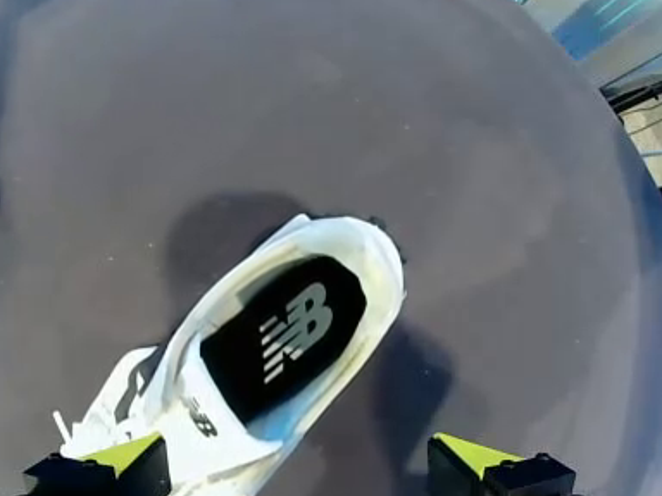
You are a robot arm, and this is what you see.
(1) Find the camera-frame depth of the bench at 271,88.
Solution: 25.3cm
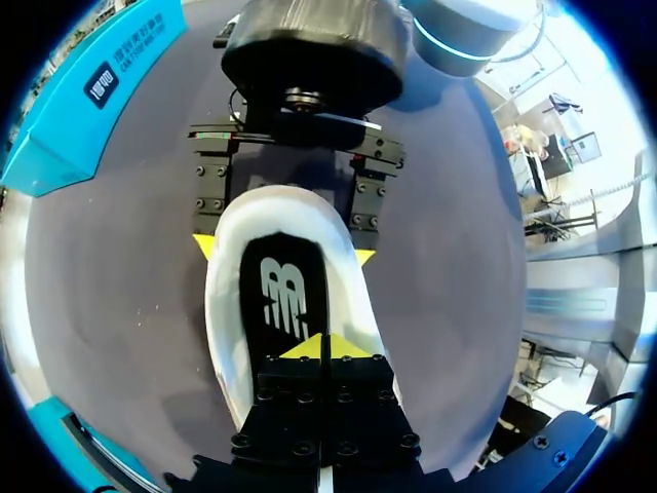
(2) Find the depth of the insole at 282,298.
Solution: 13.1cm
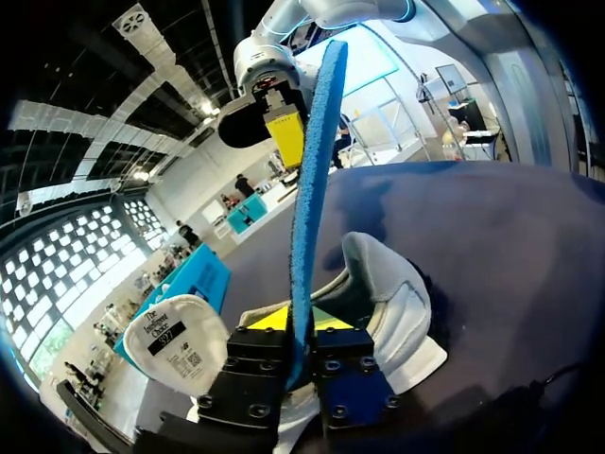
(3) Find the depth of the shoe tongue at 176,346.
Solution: 10.9cm
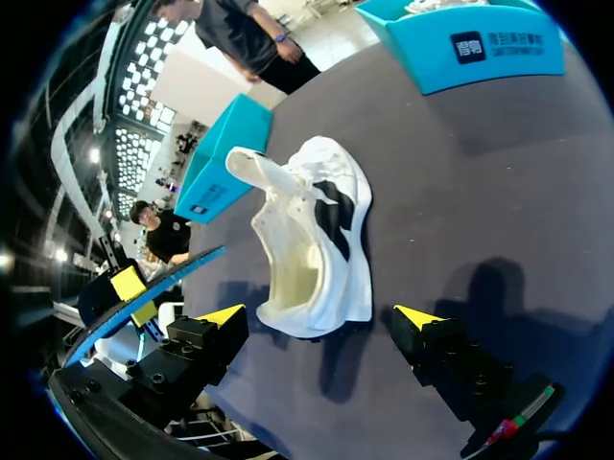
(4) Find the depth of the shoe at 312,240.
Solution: 18.6cm
